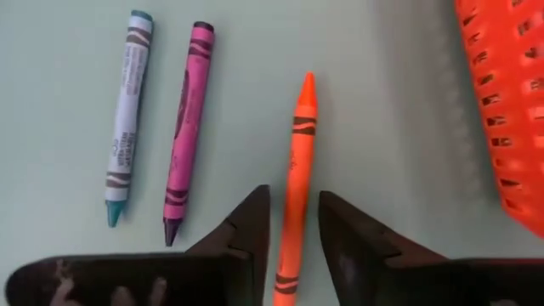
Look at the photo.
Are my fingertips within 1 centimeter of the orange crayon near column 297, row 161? no
